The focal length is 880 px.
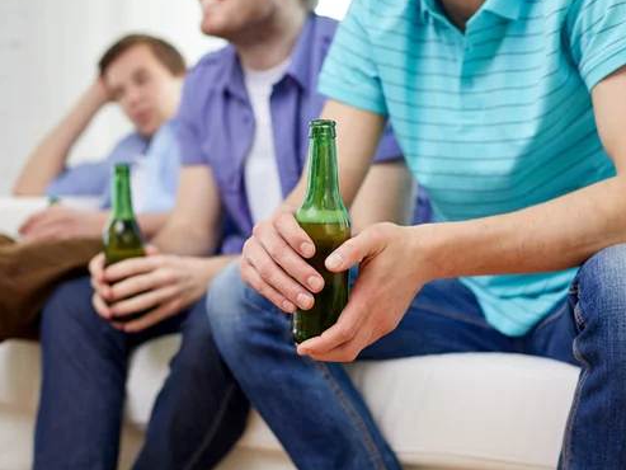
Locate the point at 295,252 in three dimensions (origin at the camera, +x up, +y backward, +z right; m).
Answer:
(-0.02, -0.83, -0.02)

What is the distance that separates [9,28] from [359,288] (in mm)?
2996

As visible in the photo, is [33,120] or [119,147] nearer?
[119,147]

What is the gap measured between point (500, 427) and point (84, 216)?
1.00m

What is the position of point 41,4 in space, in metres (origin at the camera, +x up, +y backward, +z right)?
(0.88, -3.41, -1.04)

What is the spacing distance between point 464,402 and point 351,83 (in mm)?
444

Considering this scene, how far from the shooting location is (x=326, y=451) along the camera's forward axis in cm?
106

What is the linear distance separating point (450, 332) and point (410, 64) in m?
0.35

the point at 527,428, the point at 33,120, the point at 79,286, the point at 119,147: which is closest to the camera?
the point at 527,428

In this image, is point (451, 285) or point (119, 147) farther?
point (119, 147)

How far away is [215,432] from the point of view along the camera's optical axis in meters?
1.18

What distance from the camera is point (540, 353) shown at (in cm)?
114

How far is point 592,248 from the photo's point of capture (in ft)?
2.97

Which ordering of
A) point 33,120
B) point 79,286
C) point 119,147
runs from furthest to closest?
point 33,120 > point 119,147 > point 79,286

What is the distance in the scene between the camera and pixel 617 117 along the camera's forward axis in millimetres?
902

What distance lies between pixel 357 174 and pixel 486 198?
17 cm

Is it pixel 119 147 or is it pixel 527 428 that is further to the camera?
pixel 119 147

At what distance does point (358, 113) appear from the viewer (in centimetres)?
119

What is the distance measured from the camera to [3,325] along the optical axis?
133cm

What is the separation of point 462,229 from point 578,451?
0.80ft

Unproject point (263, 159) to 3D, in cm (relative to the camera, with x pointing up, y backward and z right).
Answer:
(13, -155, -9)

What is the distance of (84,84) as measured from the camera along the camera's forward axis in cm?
348

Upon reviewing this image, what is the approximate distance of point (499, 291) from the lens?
3.83 feet
